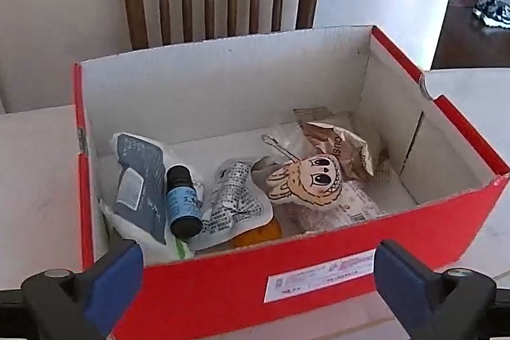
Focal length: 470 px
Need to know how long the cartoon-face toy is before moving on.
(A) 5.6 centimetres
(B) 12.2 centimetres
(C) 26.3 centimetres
A
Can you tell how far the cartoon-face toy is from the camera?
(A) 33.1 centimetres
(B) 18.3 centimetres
A
